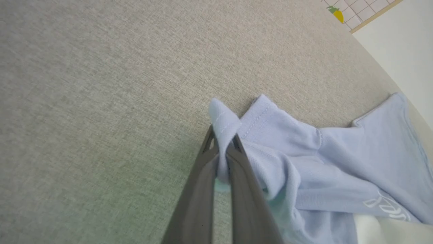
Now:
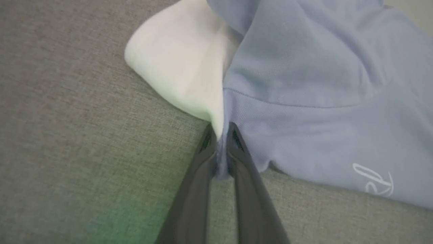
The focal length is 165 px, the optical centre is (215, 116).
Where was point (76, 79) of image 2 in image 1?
[175, 22]
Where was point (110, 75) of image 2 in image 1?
[196, 27]
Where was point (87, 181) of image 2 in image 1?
[175, 85]
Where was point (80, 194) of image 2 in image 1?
[170, 92]
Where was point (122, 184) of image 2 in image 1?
[197, 94]
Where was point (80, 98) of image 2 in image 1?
[177, 34]
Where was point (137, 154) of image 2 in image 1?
[208, 79]
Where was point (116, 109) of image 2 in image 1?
[198, 48]
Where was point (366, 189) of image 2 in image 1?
[338, 144]
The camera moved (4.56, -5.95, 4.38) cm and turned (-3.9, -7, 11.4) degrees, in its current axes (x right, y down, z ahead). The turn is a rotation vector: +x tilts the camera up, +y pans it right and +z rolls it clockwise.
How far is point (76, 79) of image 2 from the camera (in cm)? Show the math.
In image 1: (175, 22)
Lens distortion: too large to triangulate
Depth: about 9.0 cm
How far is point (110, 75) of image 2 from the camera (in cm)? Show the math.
In image 1: (196, 27)
Lens distortion: small
Corrected for the turn = (196, 27) rotated by (3.9, 7, -11.4) degrees = (197, 17)
Shift in x = 197 - 110 = 87 px
Pixels from centre = 197 - 215 = -18 px
Depth = (focal length * move right - pixels from centre * move ahead) / shift = (165 * 4.56 - (-18) * 4.38) / 87 = (752.4 - (-78.84)) / 87 = 831.24 / 87 = 9.6 cm
